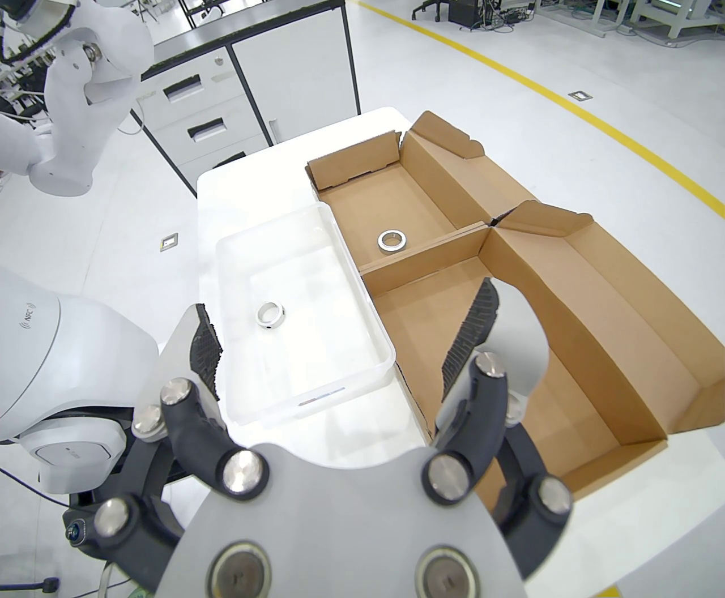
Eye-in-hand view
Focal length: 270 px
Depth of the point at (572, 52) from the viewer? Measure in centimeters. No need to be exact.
Maybe 210 cm.

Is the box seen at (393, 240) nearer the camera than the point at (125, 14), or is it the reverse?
Closer: the point at (125, 14)

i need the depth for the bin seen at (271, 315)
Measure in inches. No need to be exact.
Looks like 18 in.

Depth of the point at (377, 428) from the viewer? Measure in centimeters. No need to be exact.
Approximately 35 cm.

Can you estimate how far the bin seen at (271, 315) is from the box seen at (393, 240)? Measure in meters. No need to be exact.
roughly 0.25 m

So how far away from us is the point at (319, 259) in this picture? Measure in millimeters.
I'd say 512 mm.

